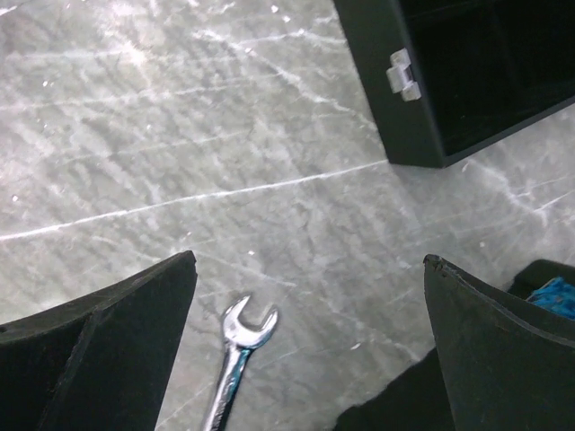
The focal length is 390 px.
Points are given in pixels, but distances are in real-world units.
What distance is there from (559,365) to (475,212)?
1.046 feet

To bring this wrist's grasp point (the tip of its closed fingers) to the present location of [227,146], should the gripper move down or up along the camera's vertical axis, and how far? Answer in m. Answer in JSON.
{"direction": "up", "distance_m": 0.068}

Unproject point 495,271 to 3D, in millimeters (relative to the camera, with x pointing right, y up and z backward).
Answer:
(204, -55, -366)

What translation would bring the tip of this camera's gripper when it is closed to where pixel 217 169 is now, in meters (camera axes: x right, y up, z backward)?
(-0.058, 0.052, -0.140)

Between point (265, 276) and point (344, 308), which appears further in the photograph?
point (344, 308)

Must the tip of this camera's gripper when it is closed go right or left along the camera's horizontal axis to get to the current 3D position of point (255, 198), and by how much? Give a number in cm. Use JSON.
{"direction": "left", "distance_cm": 3.1}

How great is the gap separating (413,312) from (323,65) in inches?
9.07

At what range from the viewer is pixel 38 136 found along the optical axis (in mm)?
261

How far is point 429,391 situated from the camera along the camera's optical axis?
31.3cm

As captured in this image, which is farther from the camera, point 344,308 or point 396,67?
point 344,308

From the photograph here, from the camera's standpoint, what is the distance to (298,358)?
331 mm

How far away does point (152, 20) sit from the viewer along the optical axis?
263 mm

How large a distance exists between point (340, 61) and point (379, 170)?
0.091 metres

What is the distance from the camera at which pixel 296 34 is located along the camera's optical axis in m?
0.286

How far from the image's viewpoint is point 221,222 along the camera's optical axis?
297 mm

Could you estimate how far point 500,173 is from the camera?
34.8cm

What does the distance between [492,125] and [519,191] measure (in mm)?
128

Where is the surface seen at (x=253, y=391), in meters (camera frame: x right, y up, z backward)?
(-0.027, -0.146, -0.327)

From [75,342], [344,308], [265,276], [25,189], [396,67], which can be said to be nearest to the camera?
[75,342]

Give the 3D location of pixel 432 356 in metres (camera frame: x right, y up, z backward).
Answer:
(0.138, -0.133, -0.358)

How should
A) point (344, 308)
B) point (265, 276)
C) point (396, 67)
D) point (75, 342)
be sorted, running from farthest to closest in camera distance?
point (344, 308) > point (265, 276) > point (396, 67) > point (75, 342)

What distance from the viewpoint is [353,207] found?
31.9cm

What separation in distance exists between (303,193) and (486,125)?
0.473 ft

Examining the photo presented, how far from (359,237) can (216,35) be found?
0.617ft

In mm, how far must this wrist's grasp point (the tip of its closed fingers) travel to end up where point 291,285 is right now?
174

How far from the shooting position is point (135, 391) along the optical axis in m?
0.107

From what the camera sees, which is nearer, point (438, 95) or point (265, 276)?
point (438, 95)
